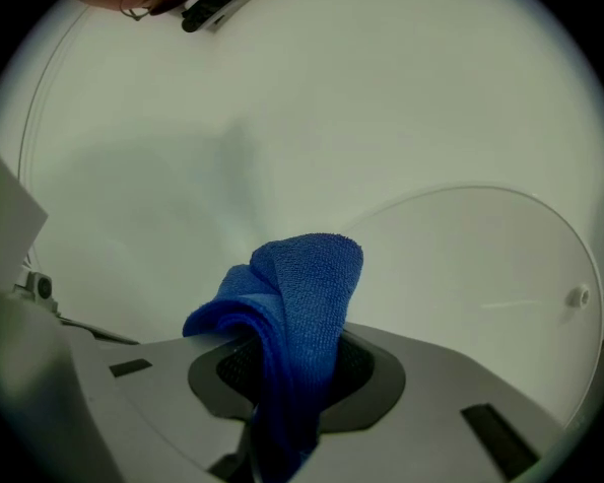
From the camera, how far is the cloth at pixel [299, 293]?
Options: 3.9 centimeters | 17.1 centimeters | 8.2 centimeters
8.2 centimeters

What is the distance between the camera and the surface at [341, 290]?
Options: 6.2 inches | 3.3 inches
3.3 inches

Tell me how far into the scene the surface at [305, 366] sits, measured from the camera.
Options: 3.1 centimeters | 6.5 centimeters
6.5 centimeters

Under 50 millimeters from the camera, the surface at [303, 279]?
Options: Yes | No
No

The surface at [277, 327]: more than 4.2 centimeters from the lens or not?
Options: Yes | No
Yes

